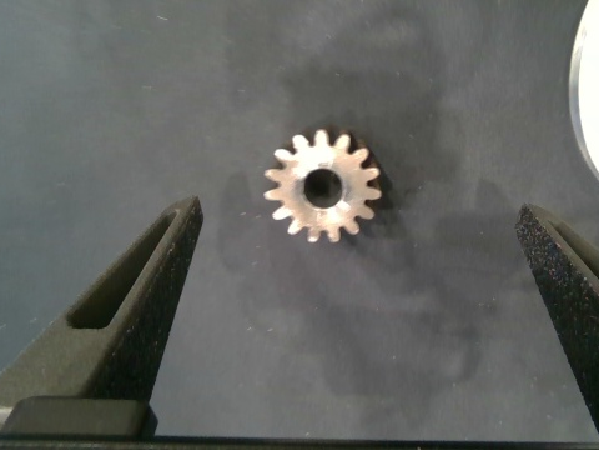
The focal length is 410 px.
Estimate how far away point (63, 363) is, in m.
0.068
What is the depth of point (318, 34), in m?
0.157
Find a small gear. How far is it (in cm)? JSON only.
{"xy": [323, 191], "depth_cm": 15.9}
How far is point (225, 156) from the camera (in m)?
0.173
